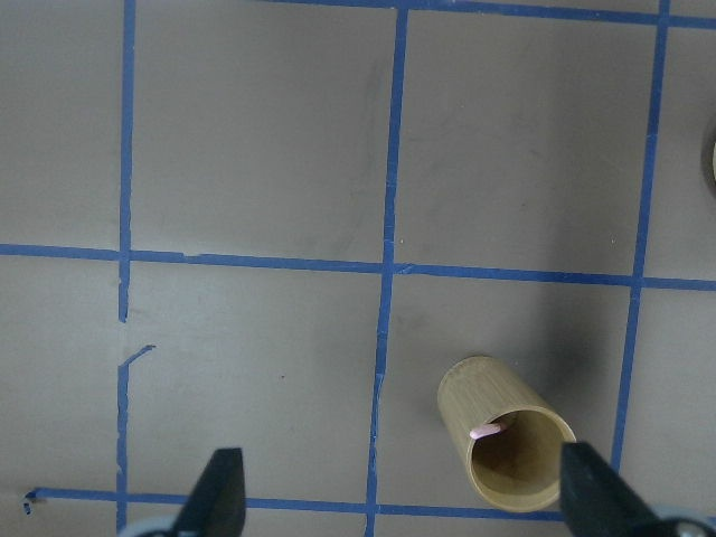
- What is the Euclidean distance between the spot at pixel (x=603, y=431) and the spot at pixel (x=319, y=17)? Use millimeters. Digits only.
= 475
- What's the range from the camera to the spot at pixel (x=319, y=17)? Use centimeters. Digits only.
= 46.4
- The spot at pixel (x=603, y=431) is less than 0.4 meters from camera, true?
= No
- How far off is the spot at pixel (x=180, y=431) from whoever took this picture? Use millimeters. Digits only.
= 504
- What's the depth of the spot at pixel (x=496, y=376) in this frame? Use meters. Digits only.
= 0.443
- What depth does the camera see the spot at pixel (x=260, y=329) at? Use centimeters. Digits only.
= 49.5
